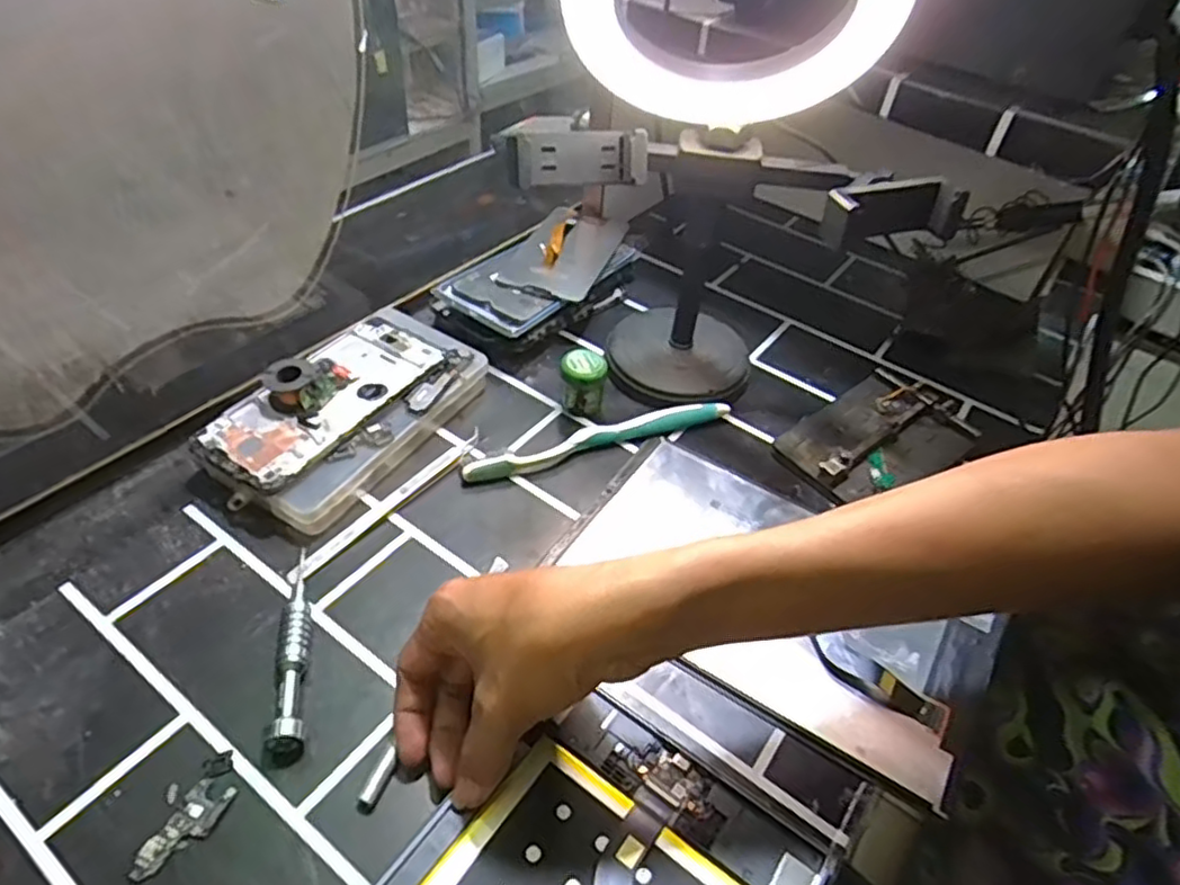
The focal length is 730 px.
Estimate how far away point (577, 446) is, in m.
0.47
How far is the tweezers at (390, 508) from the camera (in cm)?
44.3
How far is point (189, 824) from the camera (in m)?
0.31
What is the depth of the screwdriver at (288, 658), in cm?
36.9
